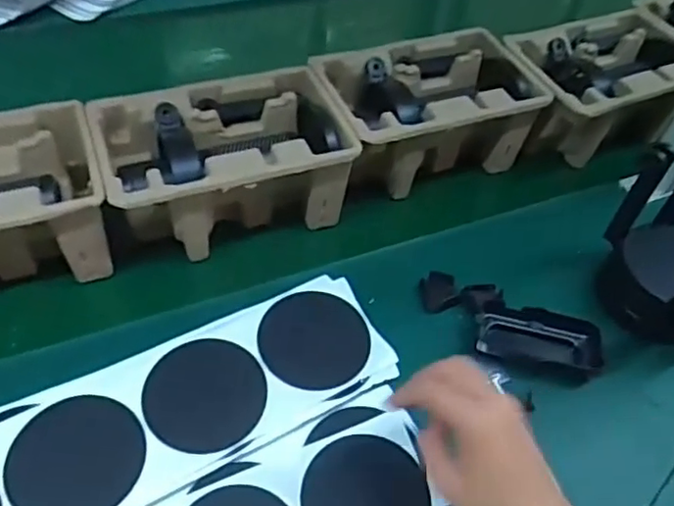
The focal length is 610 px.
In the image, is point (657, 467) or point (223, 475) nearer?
point (223, 475)

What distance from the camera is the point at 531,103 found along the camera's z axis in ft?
2.11

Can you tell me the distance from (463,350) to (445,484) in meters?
0.18

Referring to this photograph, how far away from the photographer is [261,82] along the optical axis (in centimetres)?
63.3

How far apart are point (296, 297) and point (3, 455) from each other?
25.5 cm

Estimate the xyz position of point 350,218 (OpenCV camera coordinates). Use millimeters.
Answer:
(14, -37, 655)

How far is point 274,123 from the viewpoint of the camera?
0.62m

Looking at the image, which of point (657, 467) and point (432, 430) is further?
point (657, 467)

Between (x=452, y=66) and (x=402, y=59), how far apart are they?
0.06m

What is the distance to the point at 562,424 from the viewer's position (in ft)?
1.76

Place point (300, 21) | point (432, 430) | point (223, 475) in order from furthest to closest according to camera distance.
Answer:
point (300, 21), point (223, 475), point (432, 430)

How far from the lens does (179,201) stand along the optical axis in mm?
535

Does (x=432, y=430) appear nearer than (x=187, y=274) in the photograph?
Yes

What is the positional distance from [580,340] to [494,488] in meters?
0.22

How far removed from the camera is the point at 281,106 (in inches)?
24.18

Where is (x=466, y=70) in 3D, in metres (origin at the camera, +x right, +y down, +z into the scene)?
(0.148, -0.208, 0.698)

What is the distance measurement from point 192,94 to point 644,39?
56.4cm

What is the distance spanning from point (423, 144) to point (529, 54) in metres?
0.19

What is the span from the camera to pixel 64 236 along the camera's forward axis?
51.6cm

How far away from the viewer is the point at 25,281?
0.58 m

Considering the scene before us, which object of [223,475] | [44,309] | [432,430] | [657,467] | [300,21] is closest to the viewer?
[432,430]

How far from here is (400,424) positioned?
1.618 feet

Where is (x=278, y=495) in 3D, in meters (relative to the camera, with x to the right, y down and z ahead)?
(-0.043, 0.177, 0.448)
